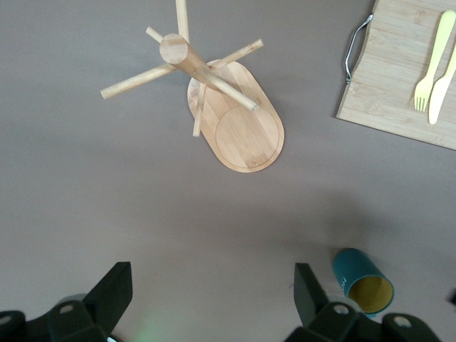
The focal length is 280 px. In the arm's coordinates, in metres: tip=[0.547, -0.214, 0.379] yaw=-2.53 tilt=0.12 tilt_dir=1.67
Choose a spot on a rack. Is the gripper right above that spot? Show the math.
Rack: at (228, 107)
Where the gripper would land: (236, 169)
Offset right in the picture ≈ -0.012 m
Offset up in the picture ≈ 0.117 m
Picture right, in the arm's axes = (cos(yaw), sin(yaw)) = (cos(-2.53), sin(-2.53)) = (-0.819, -0.574)
Picture up, in the arm's axes = (-sin(yaw), cos(yaw)) = (0.574, -0.819)
Move = offset right · picture right + offset up · picture up = -0.012 · (-0.819, -0.574) + 0.117 · (0.574, -0.819) = (0.077, -0.089) m
Goal = tip + move = (0.547, -0.214) + (0.077, -0.089) = (0.624, -0.303) m
Distance to move = √(0.077² + (-0.089)²) = 0.118 m
Lined up (within 0.02 m)? 0.118 ≥ 0.02, so no
